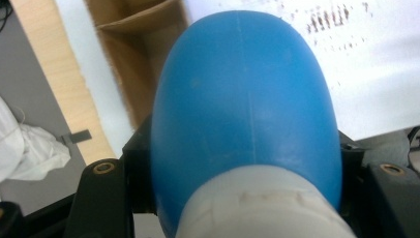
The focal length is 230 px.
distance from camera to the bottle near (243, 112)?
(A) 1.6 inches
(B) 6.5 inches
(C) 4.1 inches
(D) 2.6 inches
(D) 2.6 inches
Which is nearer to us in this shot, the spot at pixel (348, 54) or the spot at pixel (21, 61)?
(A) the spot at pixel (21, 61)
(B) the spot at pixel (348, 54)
(B) the spot at pixel (348, 54)
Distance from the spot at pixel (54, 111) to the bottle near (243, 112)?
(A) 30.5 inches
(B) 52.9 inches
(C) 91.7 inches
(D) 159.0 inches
(B) 52.9 inches
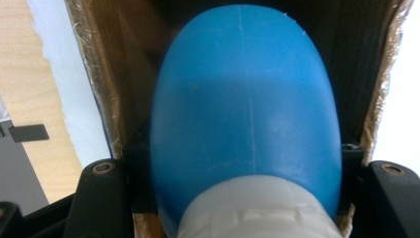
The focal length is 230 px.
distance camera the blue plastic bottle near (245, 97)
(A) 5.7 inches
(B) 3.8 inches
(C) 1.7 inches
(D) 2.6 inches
(D) 2.6 inches
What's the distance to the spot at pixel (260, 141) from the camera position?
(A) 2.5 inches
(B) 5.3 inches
(A) 2.5 inches
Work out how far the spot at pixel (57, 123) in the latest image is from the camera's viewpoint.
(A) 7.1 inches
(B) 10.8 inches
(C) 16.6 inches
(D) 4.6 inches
(B) 10.8 inches
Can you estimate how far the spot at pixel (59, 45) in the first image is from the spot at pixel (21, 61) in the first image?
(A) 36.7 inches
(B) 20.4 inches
(A) 36.7 inches
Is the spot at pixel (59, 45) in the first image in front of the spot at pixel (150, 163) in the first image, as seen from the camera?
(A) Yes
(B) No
(B) No
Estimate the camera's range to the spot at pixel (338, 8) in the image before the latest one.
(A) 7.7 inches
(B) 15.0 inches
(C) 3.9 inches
(B) 15.0 inches
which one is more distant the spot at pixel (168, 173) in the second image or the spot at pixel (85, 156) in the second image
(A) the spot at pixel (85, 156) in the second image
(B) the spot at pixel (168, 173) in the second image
(A) the spot at pixel (85, 156) in the second image
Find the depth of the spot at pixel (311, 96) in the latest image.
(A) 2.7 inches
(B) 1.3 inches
(A) 2.7 inches
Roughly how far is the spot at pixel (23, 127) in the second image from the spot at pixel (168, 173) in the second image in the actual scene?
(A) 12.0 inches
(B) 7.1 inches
(A) 12.0 inches
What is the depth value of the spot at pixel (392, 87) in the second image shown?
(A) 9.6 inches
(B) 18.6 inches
(A) 9.6 inches
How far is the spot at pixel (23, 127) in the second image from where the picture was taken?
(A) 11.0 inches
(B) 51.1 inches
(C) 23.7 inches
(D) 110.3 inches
(A) 11.0 inches
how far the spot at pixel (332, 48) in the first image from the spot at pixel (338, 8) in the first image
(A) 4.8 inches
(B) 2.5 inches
(B) 2.5 inches
